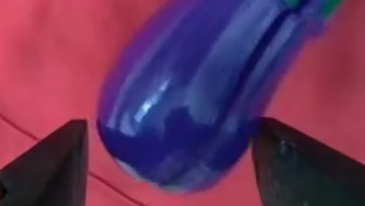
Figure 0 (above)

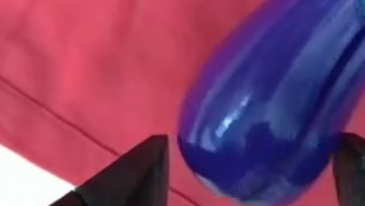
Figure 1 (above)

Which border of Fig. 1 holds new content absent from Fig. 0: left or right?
left
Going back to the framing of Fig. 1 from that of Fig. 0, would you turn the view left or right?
left
